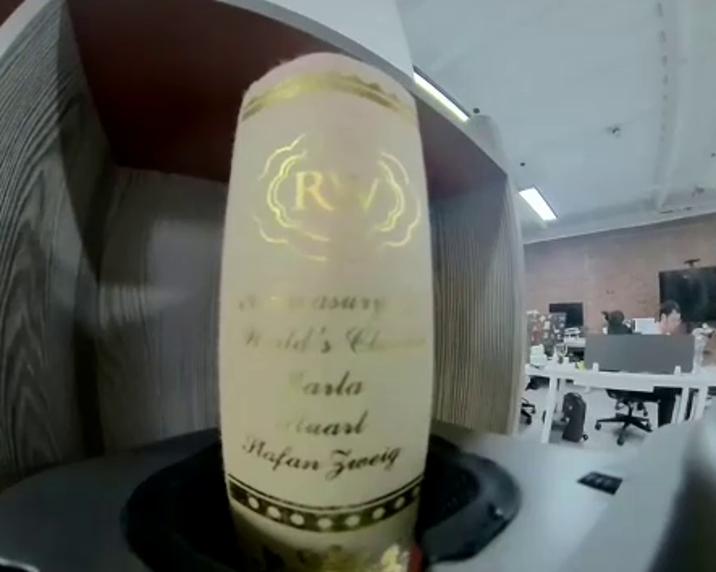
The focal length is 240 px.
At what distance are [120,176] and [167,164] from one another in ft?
0.120

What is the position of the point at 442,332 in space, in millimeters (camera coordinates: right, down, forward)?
(68, 37, 193)

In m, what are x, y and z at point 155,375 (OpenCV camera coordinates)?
(-0.134, 0.061, 0.125)

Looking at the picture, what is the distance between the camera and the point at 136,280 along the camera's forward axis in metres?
0.123

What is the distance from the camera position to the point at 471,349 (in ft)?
0.567

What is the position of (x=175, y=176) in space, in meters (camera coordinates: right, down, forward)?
(-0.131, -0.082, 0.141)

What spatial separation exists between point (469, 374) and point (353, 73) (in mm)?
189

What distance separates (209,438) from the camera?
0.072m

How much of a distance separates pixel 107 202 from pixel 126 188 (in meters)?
0.018

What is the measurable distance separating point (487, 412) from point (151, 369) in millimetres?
236

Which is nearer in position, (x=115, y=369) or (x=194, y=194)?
(x=115, y=369)

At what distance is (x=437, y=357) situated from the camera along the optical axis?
19.4 centimetres

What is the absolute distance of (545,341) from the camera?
1838mm

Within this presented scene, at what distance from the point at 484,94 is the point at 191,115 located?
2464 mm

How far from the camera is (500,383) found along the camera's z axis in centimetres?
15.3

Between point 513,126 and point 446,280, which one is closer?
point 446,280

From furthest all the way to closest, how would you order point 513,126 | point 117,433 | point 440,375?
point 513,126, point 440,375, point 117,433

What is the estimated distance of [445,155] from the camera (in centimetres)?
14.0

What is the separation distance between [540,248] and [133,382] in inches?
208.51

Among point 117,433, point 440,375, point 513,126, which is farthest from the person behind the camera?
point 513,126

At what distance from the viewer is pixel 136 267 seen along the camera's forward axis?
12.3 centimetres

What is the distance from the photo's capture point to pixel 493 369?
0.158m
